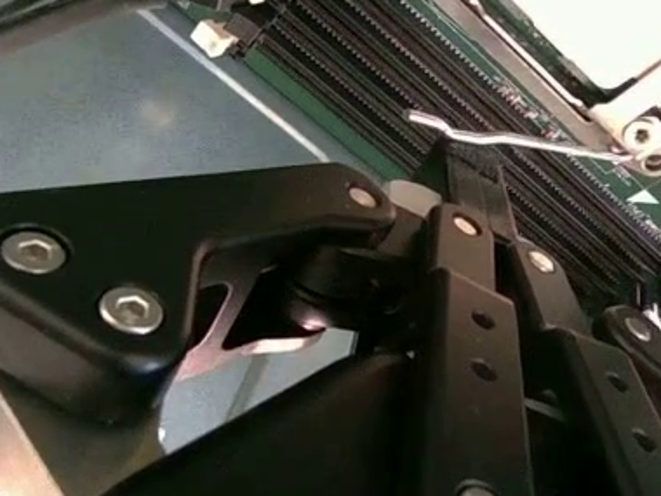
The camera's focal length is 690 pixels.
Estimate depth: the spot at pixel (63, 460).

7.0 cm

Estimate depth: the spot at pixel (484, 35).

16.3 cm

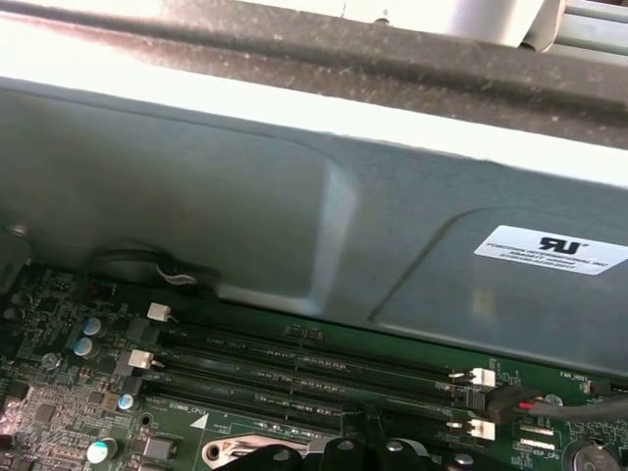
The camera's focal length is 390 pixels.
Estimate depth: the grey case wall at (294, 216).

10.4 cm

Estimate depth: the spot at pixel (118, 250).

15.3 cm

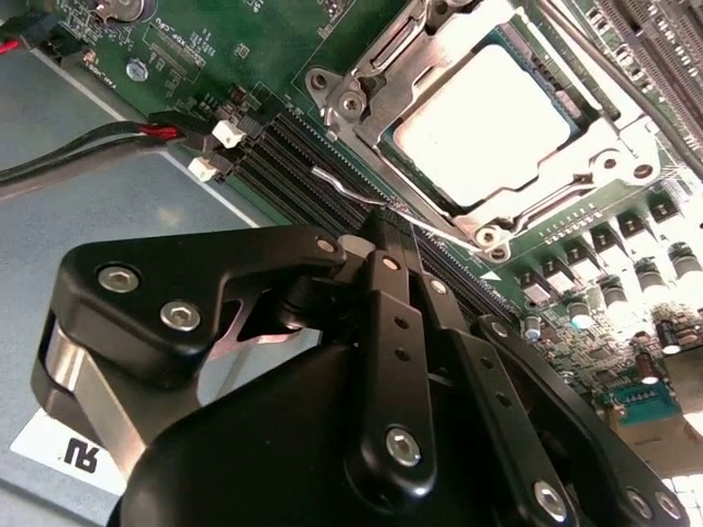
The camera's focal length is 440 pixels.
Estimate depth: the spot at pixel (146, 32).

14.8 cm

Estimate depth: the green circuit board at (254, 45).

14.3 cm

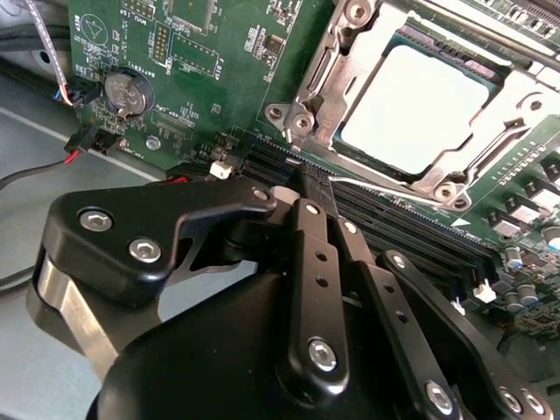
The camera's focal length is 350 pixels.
Estimate depth: the round coin battery at (123, 92).

15.6 cm

Estimate depth: the spot at pixel (248, 123).

15.9 cm

